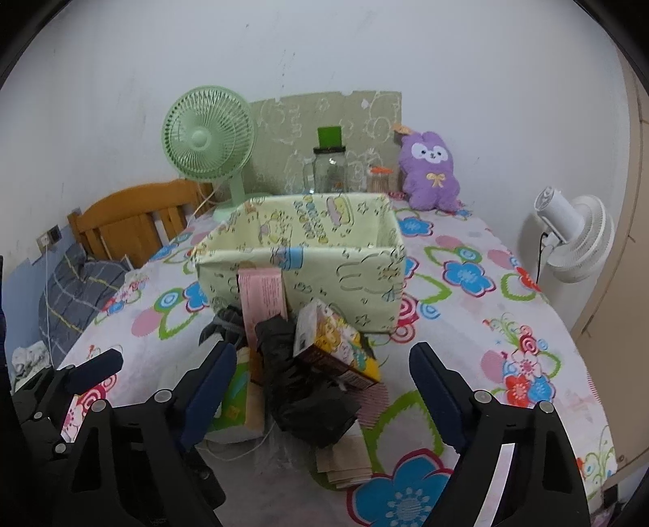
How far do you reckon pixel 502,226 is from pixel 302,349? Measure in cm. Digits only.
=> 79.7
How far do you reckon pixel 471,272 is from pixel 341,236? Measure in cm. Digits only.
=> 19.6
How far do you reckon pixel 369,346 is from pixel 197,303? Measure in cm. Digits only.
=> 23.6
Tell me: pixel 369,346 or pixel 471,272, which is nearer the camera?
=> pixel 369,346
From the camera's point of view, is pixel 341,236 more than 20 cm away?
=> yes
